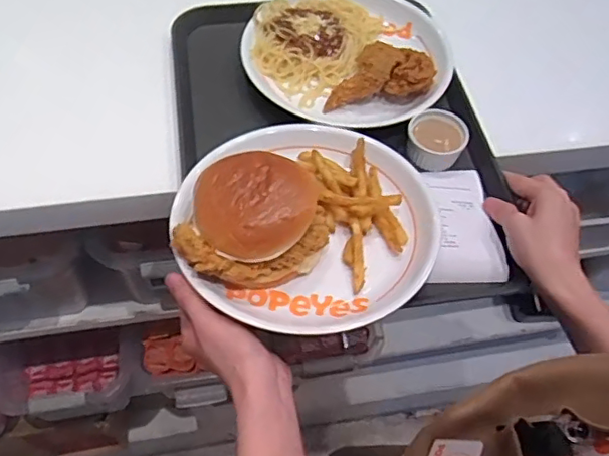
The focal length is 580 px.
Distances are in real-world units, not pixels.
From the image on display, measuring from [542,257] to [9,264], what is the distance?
1.888 ft

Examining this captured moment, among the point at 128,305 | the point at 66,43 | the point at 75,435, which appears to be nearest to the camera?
the point at 128,305

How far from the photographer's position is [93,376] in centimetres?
97.3

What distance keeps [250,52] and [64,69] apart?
93.6 cm

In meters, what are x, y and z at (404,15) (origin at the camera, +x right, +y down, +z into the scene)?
(0.117, -0.248, 0.671)

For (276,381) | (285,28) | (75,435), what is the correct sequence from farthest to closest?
(75,435)
(285,28)
(276,381)

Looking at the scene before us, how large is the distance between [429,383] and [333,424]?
24.4 centimetres

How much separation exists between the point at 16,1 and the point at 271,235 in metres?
1.09

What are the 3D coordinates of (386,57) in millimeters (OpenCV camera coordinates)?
(86, -179, 606)

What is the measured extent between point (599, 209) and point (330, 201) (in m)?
0.54

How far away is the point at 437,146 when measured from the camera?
620mm

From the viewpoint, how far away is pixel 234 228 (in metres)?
0.43

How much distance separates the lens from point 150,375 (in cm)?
90.0

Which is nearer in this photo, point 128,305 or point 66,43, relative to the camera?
point 128,305

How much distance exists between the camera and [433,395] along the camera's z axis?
133.4 cm

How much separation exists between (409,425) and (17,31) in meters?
1.27

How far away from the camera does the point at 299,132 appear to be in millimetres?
554

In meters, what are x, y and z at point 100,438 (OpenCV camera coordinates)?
(-0.391, 0.404, 1.105)

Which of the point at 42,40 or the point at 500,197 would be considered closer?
the point at 500,197

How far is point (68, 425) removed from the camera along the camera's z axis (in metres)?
1.02

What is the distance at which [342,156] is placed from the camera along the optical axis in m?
0.55

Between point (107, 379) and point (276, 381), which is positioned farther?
point (107, 379)

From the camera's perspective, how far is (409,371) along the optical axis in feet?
4.25
